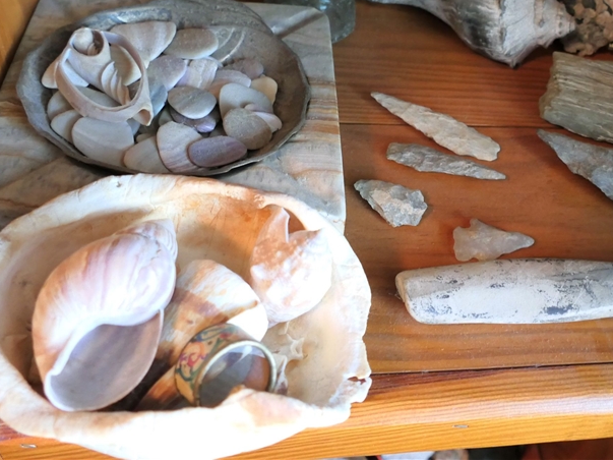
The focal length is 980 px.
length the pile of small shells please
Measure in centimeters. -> Approx. 15.2 cm
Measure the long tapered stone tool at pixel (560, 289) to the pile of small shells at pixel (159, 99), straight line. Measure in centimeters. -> Approx. 27.6 cm
